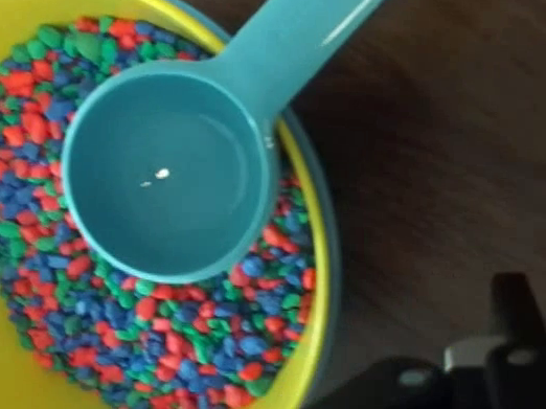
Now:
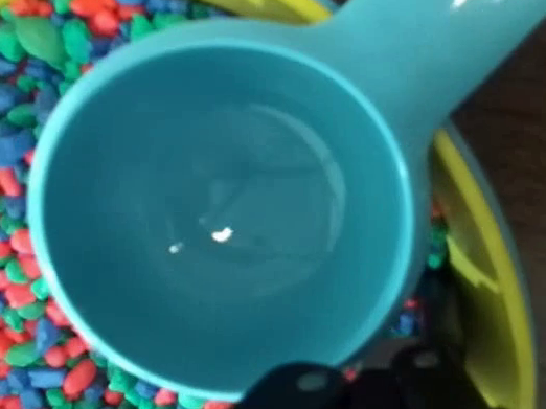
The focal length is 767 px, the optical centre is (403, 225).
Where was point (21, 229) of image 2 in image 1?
[57, 162]
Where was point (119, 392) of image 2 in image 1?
[101, 278]
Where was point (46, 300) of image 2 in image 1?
[65, 210]
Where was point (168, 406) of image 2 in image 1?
[129, 290]
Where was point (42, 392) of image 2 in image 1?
[53, 271]
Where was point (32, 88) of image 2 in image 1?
[80, 74]
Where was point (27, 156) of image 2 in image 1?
[68, 116]
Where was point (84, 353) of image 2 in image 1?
[84, 249]
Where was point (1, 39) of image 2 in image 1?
[66, 43]
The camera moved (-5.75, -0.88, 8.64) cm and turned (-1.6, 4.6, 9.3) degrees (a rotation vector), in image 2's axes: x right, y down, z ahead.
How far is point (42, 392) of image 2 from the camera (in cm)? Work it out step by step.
Same point in image 1: (53, 271)
Lens distortion: small
Corrected for the turn = (53, 271) rotated by (1.6, -4.6, -9.3) degrees = (-12, 314)
Parallax in y = 314 − 392 = -78 px
Pixels from centre = 314 − 225 = 89 px
Depth = (focal length × move down − pixels from centre × move ahead) ÷ parallax = (767 × (-0.88) − 89 × 8.64) ÷ (-78) = (-674.96 − 768.96) ÷ (-78) = -1443.92 ÷ (-78) = 18.5 cm
